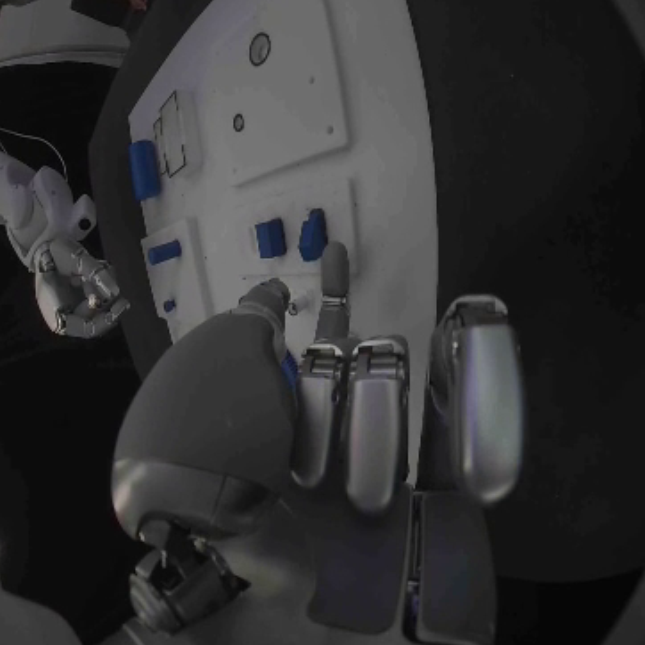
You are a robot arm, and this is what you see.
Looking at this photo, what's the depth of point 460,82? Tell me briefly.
It's roughly 102 mm from the lens.
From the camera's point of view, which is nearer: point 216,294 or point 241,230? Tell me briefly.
That would be point 241,230.
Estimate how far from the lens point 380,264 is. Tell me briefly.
It's about 161 mm away.
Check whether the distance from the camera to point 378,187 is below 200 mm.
Yes.
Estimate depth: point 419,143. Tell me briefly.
About 124 mm from the camera.
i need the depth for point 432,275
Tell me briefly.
It's about 147 mm away.
